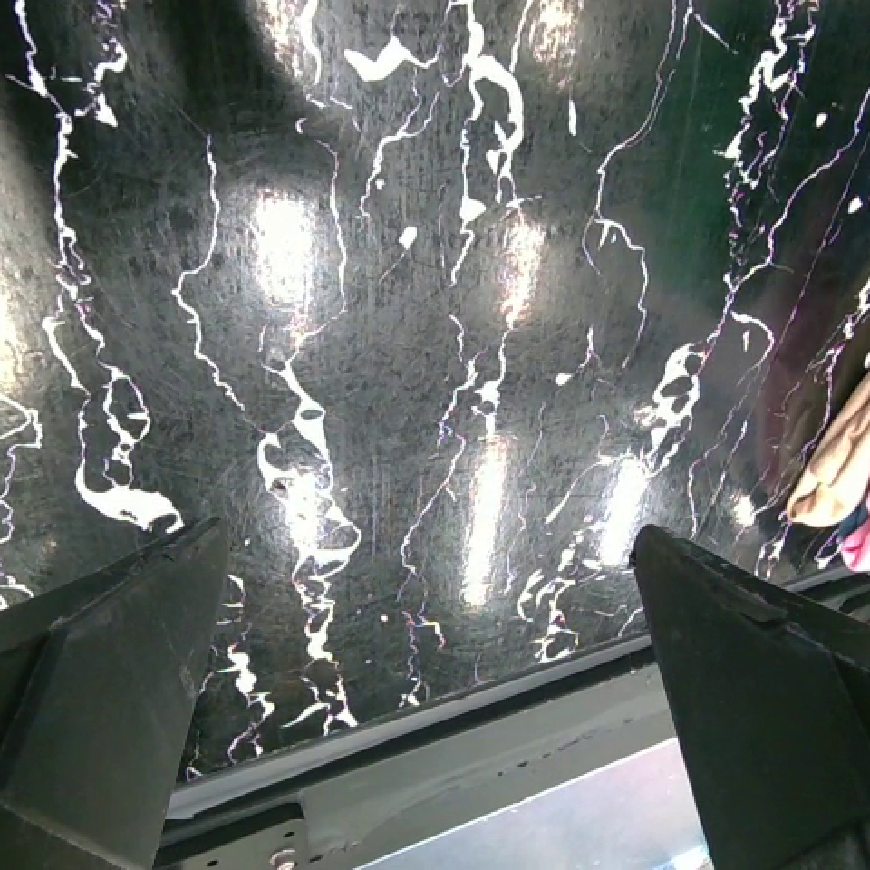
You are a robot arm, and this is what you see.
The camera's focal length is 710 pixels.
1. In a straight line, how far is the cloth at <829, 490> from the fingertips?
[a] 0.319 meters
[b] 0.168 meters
[a] 0.319 meters
